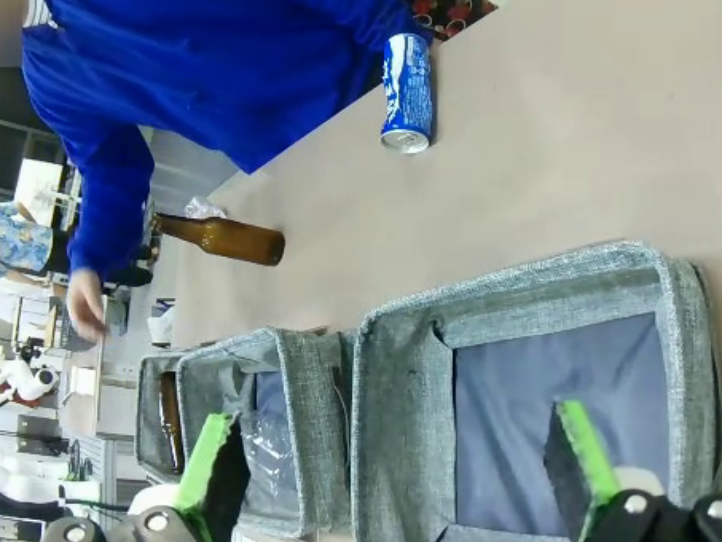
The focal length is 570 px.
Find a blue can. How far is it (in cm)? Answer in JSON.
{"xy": [410, 91], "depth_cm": 58.7}
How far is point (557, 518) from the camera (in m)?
0.390
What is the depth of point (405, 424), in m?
0.509
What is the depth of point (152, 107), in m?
0.815
